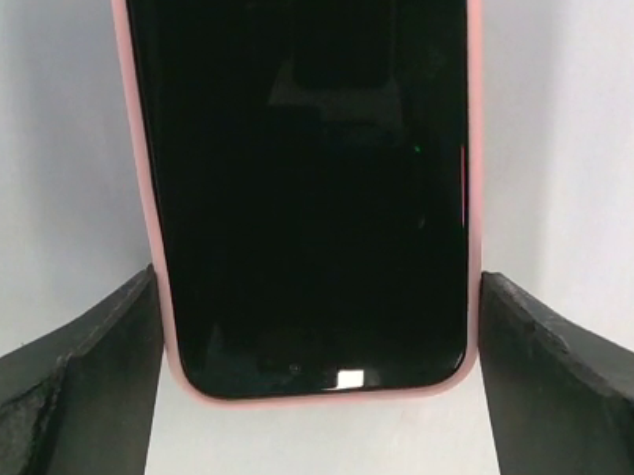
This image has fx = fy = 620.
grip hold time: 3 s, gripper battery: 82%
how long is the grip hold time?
the grip hold time is 3 s.
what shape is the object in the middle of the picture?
it looks like a rectangle with rounded corners.
What's the range from the camera to the spot at <597, 16>? No need to be exact. Answer in a sentence.
The spot at <597, 16> sits about 14 centimeters away.
Tell me the distance between the camera and the pale pink phone case seen at <296, 397>. No need to be exact. Tell me briefly.
Looks like 15 centimeters.
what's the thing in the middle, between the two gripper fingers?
looks like a phone with a pink edge
how far is it the spot at <579, 137> to the pale pink phone case seen at <296, 397>
No need to be exact. Tell me briefly.
approx 9 centimeters
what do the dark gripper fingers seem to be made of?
they look like they're made of rubber or plastic.
